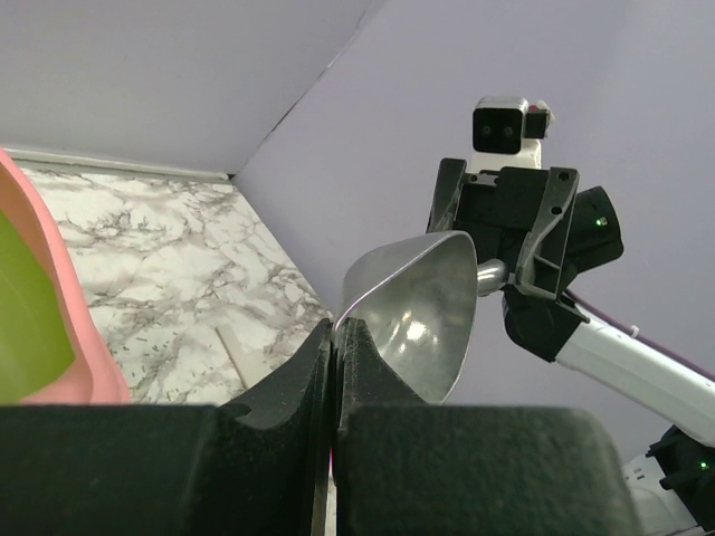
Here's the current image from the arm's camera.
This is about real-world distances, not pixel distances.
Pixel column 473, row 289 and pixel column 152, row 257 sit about 51.4 cm from each other.
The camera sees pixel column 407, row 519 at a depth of 2.8 cm.
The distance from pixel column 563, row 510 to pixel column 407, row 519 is 1.0 cm.
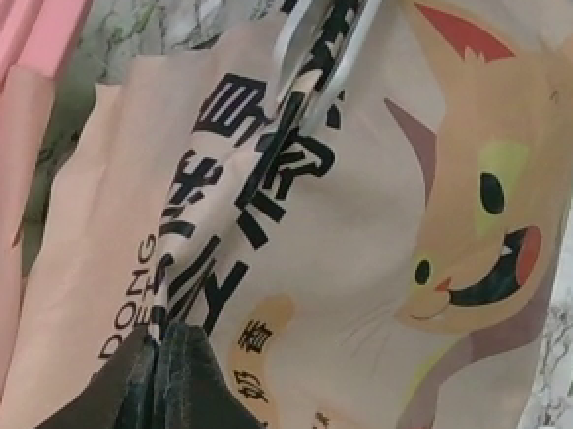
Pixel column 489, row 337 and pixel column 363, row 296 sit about 5.2 cm from each other.
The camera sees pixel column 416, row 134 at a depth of 17.6 cm.
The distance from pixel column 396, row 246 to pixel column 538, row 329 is 6.9 cm.
